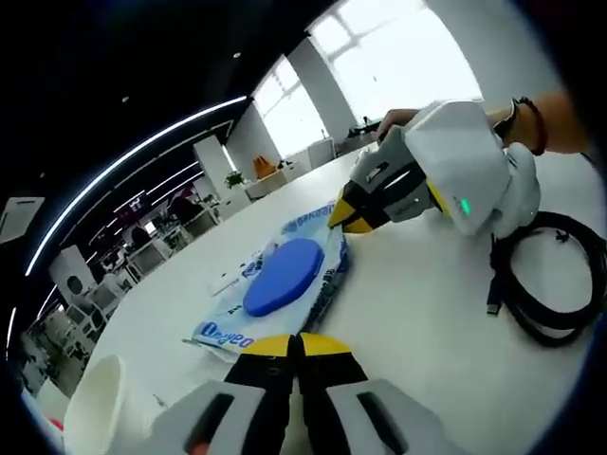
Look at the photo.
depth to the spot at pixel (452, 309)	0.1 m
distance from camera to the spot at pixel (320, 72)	2.1 m
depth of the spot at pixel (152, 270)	1.9 m
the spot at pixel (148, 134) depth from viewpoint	2.6 m
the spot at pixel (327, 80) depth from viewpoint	2.1 m
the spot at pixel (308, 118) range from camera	3.0 m
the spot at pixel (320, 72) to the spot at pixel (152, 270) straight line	3.4 m
